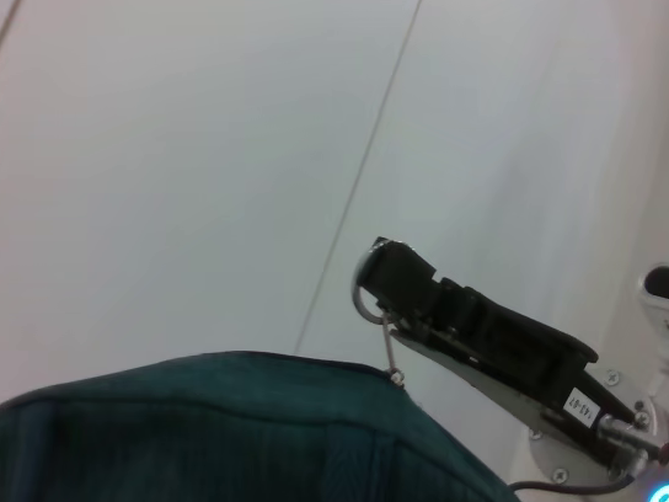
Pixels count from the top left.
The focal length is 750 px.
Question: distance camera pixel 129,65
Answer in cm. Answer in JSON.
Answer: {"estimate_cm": 49.2}

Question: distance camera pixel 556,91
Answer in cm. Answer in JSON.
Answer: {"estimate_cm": 111.5}

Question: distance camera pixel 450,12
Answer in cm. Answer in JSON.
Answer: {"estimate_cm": 82.0}

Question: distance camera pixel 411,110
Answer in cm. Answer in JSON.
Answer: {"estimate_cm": 79.4}

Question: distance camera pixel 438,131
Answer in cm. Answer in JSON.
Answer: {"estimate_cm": 85.1}

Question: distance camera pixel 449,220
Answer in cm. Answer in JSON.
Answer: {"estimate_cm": 91.8}

